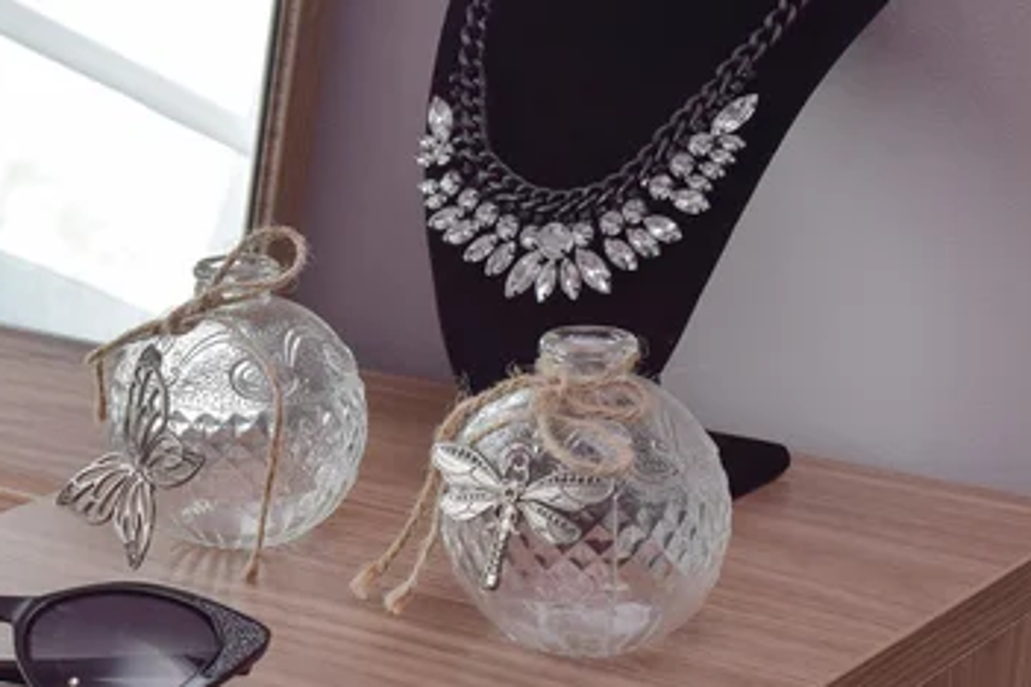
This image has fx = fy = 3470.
Find how much deeper the black velvet necklace bust near [653, 33] is than the glass jar with twine near [571, 503] in this image. [metres] Answer: 0.18 m
Find how much deeper the chain link necklace near [638, 183] is than the sunglasses near [54, 647] in this image. [metres] Answer: 0.19 m
Find how much deeper the point at [180, 66] is than the metal butterfly ornament near [136, 465] in this image. [metres] Answer: 0.22 m
Find how much deeper the point at [838, 242] is than the point at [559, 389] in this image. [metres] Answer: 0.23 m
What's the distance from my viewpoint to the point at [456, 162], in metres? Answer: 1.31 m
